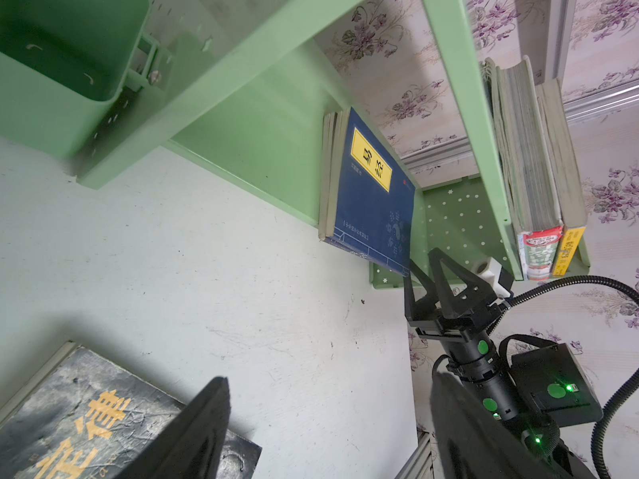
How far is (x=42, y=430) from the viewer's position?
0.181m

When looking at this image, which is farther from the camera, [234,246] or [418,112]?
[418,112]

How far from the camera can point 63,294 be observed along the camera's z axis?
211 millimetres

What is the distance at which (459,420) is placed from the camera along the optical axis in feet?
0.248

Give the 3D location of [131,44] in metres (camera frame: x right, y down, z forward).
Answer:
(-0.120, -0.117, 0.178)

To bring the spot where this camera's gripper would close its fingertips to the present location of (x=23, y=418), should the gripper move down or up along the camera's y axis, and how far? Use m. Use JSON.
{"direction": "down", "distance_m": 0.053}

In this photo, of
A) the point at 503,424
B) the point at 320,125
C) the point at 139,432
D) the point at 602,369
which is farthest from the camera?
the point at 602,369

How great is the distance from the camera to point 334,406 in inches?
17.06

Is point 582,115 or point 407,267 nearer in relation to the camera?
point 407,267

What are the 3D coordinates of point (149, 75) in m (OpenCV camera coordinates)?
(-0.097, -0.089, 0.159)

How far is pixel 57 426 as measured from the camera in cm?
18.7

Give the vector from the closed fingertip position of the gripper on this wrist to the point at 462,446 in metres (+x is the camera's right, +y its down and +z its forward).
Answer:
(0.036, 0.007, -0.020)

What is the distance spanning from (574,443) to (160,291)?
2.778 feet

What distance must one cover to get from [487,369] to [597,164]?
60.4 cm

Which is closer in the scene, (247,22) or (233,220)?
(247,22)

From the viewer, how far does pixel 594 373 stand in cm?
55.2

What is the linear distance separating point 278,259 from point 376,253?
0.145m

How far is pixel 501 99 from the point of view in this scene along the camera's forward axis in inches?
10.38

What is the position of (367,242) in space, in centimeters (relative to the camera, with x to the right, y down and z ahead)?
(5.3, 0.3, 29.2)

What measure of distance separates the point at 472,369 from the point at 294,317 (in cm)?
23.7

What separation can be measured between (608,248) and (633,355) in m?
0.209

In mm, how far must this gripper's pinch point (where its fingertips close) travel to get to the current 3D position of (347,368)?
414

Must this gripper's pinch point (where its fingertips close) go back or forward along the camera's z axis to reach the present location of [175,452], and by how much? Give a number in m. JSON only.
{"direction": "back", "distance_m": 0.029}

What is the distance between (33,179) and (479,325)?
1.404ft

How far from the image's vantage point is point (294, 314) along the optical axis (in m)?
0.391

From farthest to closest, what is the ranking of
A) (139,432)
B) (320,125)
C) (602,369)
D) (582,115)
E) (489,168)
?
1. (582,115)
2. (602,369)
3. (320,125)
4. (139,432)
5. (489,168)

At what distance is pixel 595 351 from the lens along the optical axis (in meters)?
0.555
